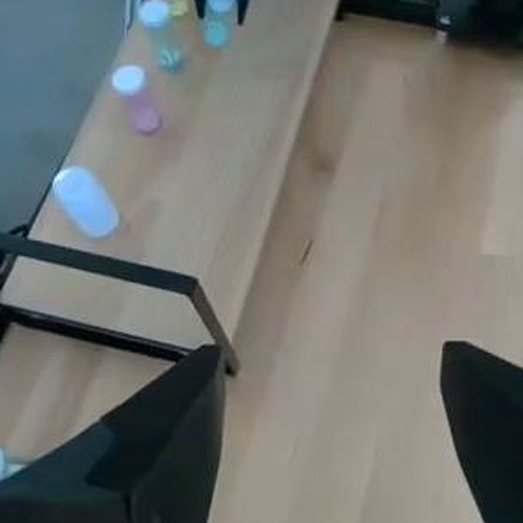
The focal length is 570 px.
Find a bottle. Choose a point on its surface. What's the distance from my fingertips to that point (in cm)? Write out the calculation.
Where the fingertips would meet: at (341, 367), depth ≈ 10.9 cm
Bottle: at (153, 11), depth ≈ 48.8 cm
Forward = object depth - fingertip depth = 48.8 - 10.9 = 37.9 cm
Right of the fingertips ≈ -12.6 cm
Down from the fingertips ≈ -24.4 cm
Distance = √(forward² + right² + down²) = √(37.9² + (-12.6)² + (-24.4)²) = 46.8 cm
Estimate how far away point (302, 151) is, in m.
0.55
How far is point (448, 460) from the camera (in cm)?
42.6
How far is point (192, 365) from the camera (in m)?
0.09
